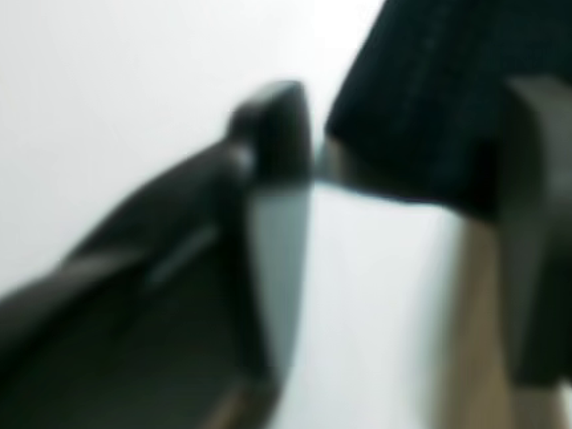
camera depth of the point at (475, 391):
0.112 m.
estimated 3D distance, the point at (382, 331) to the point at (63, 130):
0.061 m.
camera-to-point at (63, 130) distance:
0.125 m.
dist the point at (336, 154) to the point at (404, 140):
0.012 m.
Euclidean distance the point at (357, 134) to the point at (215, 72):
0.026 m.
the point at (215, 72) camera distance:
0.124 m.
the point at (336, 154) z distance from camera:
0.121 m.
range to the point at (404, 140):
0.120 m.
